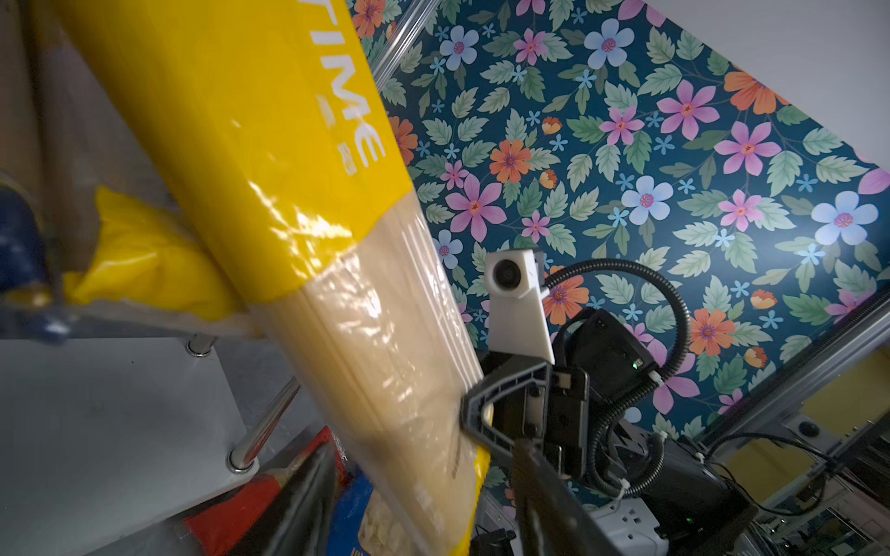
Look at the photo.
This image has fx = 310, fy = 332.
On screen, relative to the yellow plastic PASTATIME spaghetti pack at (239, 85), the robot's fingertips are lower.
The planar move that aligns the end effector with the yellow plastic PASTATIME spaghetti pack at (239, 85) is 4 centimetres to the left and 9 centimetres up.
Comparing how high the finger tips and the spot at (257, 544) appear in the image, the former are higher.
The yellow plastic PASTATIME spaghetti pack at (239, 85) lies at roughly 7 centimetres from the camera.
